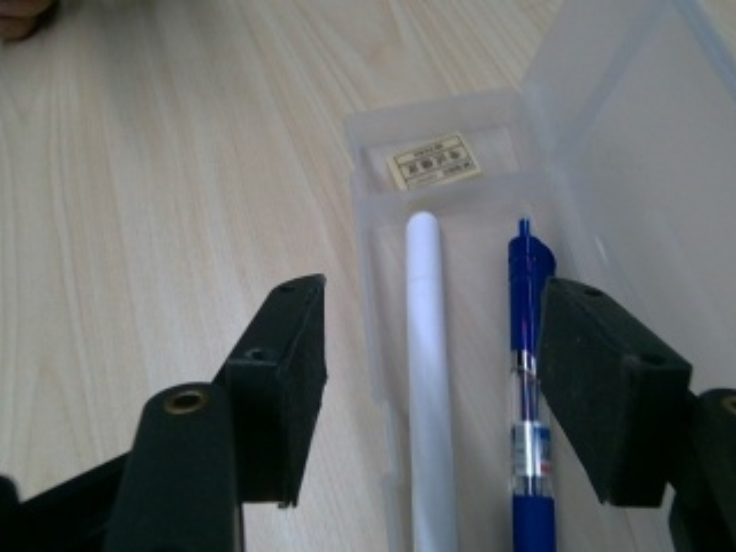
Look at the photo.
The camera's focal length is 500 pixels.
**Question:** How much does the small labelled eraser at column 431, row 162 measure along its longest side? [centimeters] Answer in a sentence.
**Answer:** The true length of the small labelled eraser at column 431, row 162, not its pixel size, is 3.4 cm.

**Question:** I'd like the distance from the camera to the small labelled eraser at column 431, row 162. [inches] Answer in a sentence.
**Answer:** Relative to the camera, the small labelled eraser at column 431, row 162 sits at a depth of 8.2 in.

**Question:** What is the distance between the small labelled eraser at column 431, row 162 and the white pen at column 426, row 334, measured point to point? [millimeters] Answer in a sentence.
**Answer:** The vector from the small labelled eraser at column 431, row 162 to the white pen at column 426, row 334 has a length of 80 mm.

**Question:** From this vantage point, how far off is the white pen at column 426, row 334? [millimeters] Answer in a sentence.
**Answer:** The z-distance from the camera to the white pen at column 426, row 334 is 166 mm.

